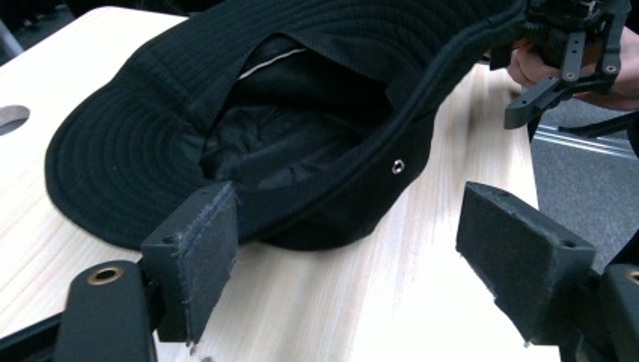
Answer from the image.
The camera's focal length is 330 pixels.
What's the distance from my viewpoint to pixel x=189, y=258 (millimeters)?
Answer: 68
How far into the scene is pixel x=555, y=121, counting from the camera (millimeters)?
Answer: 1269
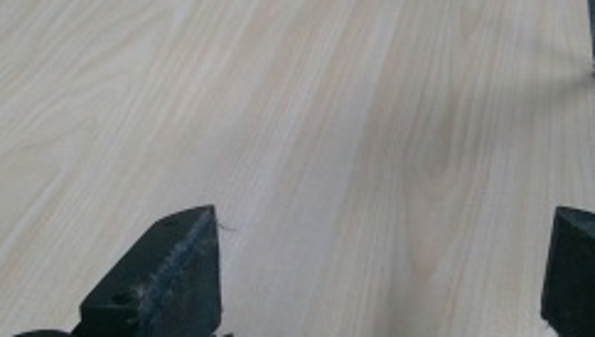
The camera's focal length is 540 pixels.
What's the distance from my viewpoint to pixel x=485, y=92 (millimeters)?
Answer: 263
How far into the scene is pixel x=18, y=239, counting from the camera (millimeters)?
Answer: 217
